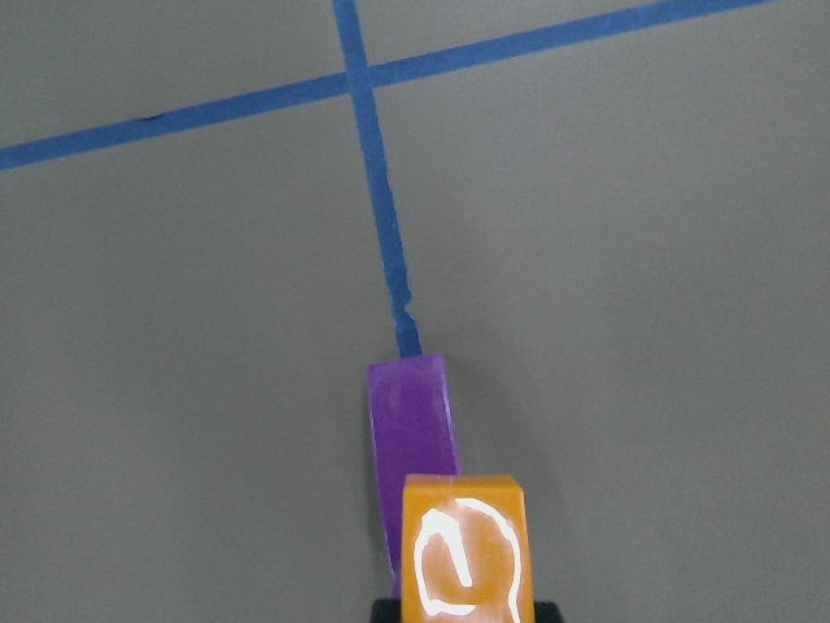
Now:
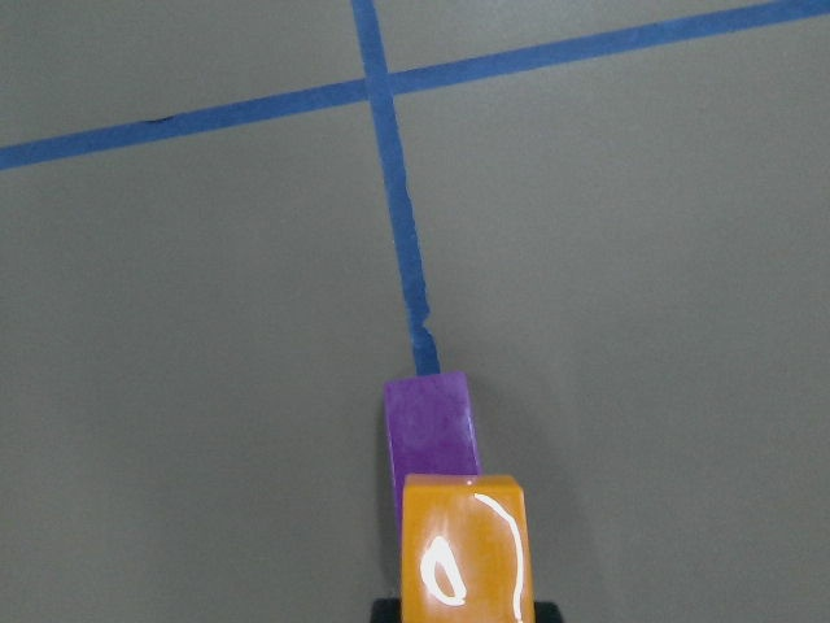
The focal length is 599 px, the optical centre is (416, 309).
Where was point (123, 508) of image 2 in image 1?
[129, 484]
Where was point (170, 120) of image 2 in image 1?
[161, 117]
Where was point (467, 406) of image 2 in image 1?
[445, 386]
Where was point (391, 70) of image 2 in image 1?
[370, 63]
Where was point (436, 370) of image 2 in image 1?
[417, 351]
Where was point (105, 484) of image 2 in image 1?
[112, 463]
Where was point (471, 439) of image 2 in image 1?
[447, 417]
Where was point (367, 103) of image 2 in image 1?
[348, 96]
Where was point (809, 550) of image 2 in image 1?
[775, 519]
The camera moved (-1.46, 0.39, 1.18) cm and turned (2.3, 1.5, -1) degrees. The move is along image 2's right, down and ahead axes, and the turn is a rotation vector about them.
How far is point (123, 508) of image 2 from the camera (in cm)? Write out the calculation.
Match in image 1: (129, 484)
Lens distortion: small
Corrected for the turn = (129, 484) rotated by (-2.3, -1.5, 1) degrees = (102, 508)
Parallax in x = 102 - 123 = -21 px
Pixels from centre = 102 - 416 = -314 px
Depth = (focal length × move right - pixels from centre × move ahead) / parallax = (599 × (-1.46) - (-314) × 1.18) / (-21) = (-874.54 - (-370.52)) / (-21) = -504.02 / (-21) = 24.0 cm
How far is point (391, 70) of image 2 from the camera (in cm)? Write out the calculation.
Match in image 1: (370, 63)
Lens distortion: small
Corrected for the turn = (370, 63) rotated by (-2.3, -1.5, 1) degrees = (359, 89)
Parallax in x = 359 - 391 = -32 px
Pixels from centre = 359 - 416 = -57 px
Depth = (focal length × move right - pixels from centre × move ahead) / parallax = (599 × (-1.46) - (-57) × 1.18) / (-32) = (-874.54 - (-67.26)) / (-32) = -807.28 / (-32) = 25.2 cm
